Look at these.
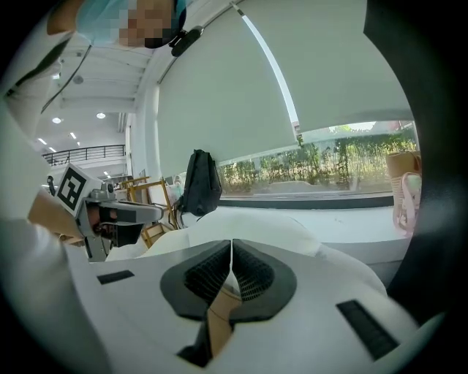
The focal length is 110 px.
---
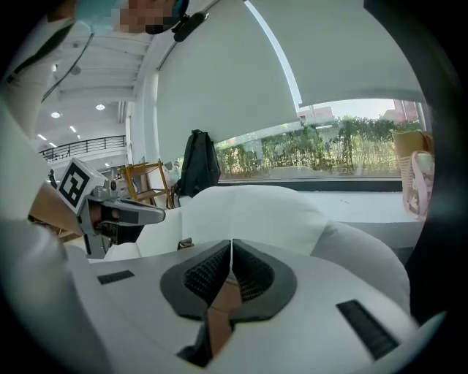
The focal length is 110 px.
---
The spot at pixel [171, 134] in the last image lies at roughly 110.3cm from the camera.
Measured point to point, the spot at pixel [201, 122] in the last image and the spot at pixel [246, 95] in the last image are 42.8cm apart.
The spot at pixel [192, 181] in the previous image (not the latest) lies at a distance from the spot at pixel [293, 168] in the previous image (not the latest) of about 71.7cm.
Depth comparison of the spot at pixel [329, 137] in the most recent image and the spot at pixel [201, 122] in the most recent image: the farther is the spot at pixel [201, 122] in the most recent image.
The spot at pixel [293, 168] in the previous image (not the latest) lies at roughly 65.4cm from the camera.
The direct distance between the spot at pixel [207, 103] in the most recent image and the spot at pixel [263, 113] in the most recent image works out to 46.1cm.
